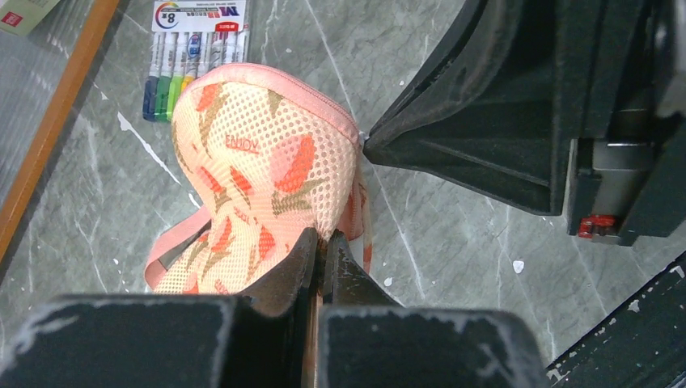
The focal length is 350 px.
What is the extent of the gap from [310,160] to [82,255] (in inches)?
12.81

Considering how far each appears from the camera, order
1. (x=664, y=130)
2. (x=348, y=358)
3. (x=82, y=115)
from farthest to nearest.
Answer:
(x=82, y=115), (x=664, y=130), (x=348, y=358)

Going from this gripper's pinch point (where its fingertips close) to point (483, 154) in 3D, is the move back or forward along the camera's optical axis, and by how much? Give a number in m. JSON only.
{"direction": "back", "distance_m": 0.033}

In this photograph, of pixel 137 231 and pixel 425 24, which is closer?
pixel 425 24

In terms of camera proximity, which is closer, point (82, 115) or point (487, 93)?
point (487, 93)

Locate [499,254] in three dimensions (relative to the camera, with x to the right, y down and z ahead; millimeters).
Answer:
(129, 48, 285)

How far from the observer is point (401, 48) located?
30.4cm

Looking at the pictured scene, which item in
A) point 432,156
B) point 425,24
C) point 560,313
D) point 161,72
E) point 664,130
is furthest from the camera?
point 161,72

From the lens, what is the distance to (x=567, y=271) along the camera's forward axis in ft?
0.907

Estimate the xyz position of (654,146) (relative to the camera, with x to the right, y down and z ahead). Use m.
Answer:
(0.065, -0.010, 0.071)

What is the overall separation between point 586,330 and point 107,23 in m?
0.502

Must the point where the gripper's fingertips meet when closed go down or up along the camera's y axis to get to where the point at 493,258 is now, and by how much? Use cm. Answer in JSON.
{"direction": "down", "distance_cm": 3.4}

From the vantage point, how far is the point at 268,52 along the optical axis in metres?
0.322

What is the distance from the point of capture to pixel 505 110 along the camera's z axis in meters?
0.100

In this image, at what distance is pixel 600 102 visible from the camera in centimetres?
6.8

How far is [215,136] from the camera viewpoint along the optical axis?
0.169 m

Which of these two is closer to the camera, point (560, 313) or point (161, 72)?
point (560, 313)

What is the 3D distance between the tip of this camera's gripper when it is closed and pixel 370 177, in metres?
0.161

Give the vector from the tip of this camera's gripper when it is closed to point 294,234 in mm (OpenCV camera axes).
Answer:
(-15, -1, 7)

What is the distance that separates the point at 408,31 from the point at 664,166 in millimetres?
272

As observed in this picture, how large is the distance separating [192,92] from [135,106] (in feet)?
0.703

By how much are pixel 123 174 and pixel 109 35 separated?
14.2 cm

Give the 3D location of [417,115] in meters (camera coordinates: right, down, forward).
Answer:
(0.024, -0.025, 0.110)

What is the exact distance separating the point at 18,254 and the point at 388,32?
429mm

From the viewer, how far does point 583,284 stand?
0.274 meters

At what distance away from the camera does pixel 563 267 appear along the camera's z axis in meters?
0.277

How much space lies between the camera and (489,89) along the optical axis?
0.081 meters
